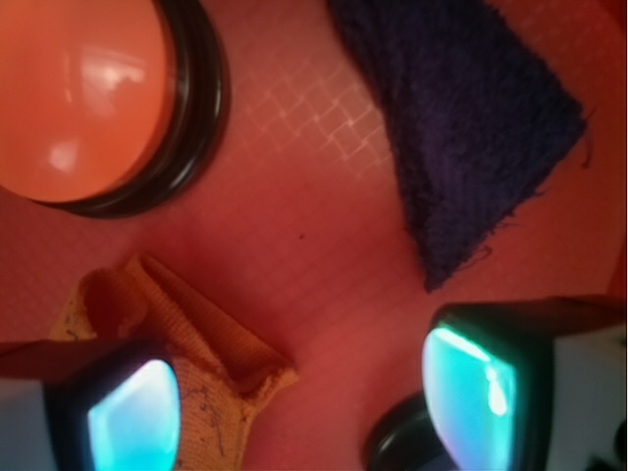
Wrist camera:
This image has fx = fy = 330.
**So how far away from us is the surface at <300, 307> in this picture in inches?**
5.0

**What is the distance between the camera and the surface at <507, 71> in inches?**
3.9

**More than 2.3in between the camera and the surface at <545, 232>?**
yes

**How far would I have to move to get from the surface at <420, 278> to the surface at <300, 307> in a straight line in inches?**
1.9

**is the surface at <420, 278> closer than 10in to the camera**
yes

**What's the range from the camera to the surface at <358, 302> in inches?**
4.9

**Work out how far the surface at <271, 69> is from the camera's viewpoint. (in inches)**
4.2

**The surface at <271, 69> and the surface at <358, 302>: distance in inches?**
3.5

